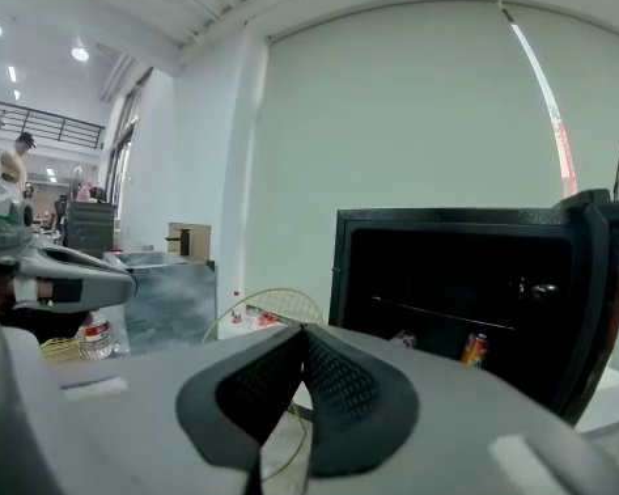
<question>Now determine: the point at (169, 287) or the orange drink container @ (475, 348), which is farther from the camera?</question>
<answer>point at (169, 287)</answer>
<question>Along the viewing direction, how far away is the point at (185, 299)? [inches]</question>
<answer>38.2</answer>
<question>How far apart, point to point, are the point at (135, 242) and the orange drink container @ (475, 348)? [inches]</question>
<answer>107.8</answer>
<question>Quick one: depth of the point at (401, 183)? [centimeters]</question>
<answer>84.7</answer>
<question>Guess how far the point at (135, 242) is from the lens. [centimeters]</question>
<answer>178.3</answer>
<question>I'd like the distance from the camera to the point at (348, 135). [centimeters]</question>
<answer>94.7</answer>
